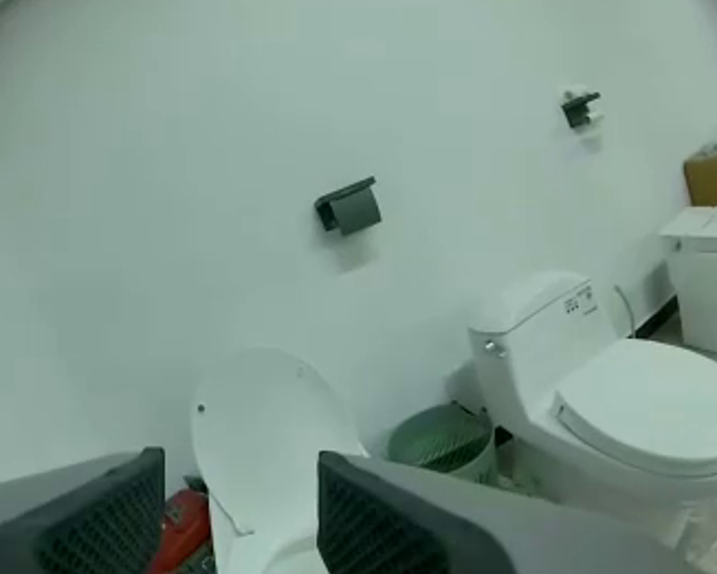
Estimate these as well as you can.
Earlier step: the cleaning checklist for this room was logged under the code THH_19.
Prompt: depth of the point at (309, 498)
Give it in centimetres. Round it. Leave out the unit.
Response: 71

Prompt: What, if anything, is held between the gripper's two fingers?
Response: The gripper is not holding anything between its fingers.

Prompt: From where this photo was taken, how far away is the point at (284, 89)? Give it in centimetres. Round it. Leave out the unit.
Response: 101

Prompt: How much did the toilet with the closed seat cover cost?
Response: Can't tell from the photo

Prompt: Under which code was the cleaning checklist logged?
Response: The cleaning checklist was logged under the code THH_19.

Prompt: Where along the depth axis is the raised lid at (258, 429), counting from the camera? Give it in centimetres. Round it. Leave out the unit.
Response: 72

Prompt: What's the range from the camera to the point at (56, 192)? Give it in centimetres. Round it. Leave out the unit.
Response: 81

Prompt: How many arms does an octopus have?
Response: An octopus has eight arms.

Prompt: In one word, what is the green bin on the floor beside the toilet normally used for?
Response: Trash

